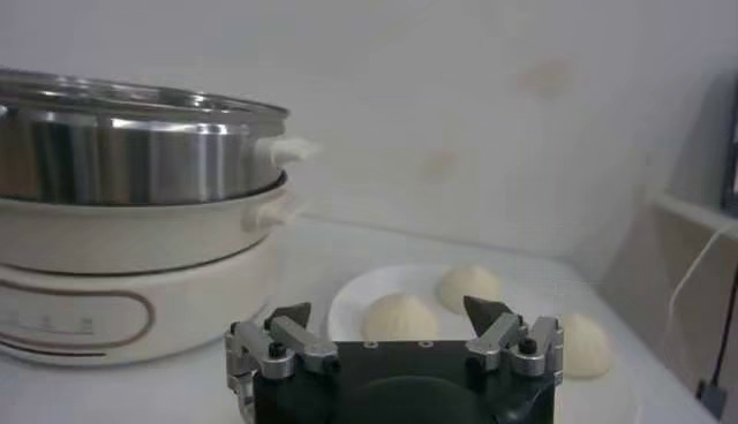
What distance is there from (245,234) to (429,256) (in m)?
0.43

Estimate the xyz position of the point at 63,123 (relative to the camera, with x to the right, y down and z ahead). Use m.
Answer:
(-0.186, -0.058, 0.228)

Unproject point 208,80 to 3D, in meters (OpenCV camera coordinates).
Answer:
(-0.302, -0.256, 0.696)

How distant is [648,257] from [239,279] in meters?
0.74

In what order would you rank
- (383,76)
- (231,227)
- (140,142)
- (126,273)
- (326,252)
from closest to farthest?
(140,142) → (126,273) → (231,227) → (326,252) → (383,76)

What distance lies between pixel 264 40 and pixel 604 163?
649 mm

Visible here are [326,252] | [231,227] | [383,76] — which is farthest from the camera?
[383,76]

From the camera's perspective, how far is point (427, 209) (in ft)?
2.37

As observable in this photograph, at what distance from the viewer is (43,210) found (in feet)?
0.79

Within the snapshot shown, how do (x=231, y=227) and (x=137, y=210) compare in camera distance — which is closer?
(x=137, y=210)

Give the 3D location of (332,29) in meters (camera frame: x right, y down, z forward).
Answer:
(-0.069, -0.332, 0.663)

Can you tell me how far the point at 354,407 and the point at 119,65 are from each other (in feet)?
2.69

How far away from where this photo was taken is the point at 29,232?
248mm

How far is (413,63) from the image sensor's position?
2.191 ft

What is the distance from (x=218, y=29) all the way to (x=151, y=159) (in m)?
0.53

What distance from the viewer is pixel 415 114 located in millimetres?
687

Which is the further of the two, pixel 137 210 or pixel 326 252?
pixel 326 252

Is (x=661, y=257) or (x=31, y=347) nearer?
(x=31, y=347)

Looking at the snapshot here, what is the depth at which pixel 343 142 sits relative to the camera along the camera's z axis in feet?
2.32

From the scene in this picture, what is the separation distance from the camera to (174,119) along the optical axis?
26.1 centimetres

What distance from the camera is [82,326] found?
271mm

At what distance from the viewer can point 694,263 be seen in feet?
2.04

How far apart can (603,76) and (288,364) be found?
0.73m
